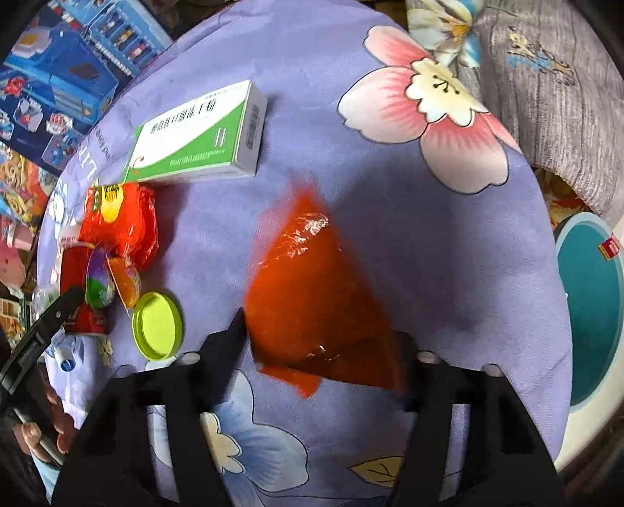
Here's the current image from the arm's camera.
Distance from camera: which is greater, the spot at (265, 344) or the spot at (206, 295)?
the spot at (206, 295)

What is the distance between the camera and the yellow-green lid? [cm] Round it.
16 centimetres

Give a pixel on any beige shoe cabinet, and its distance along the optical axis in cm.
beige shoe cabinet not visible

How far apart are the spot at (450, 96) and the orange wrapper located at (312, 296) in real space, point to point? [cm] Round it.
16 centimetres

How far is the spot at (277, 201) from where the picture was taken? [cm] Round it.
15 centimetres

